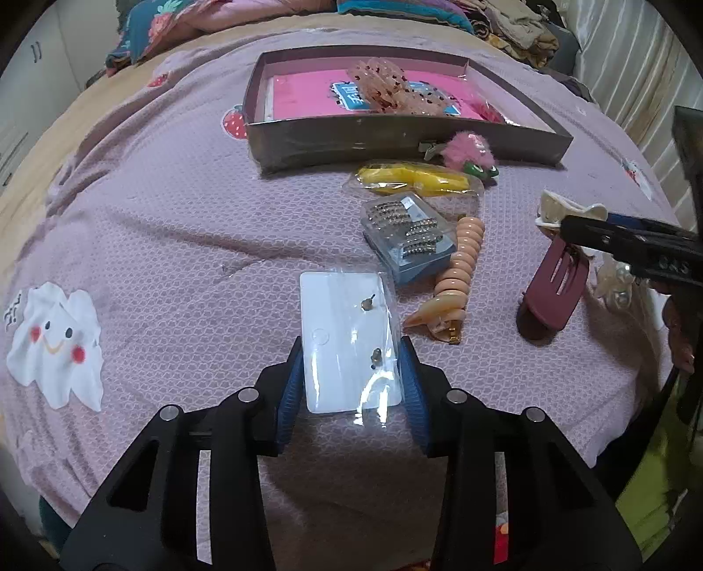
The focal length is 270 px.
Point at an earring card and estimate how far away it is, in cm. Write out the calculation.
Location: (346, 343)
Edge pixels: (302, 343), (399, 339)
Size in the image = sqrt((399 - 302)^2 + (343 - 339)^2) = 97 px
True size ≈ 4.1 cm
Depth = focal length * true size / size in the image = 270 * 4.1 / 97 = 11.4 cm
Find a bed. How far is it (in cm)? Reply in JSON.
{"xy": [175, 229], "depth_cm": 14.3}
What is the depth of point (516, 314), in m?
0.129
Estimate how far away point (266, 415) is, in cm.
7.1
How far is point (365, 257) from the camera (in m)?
0.140
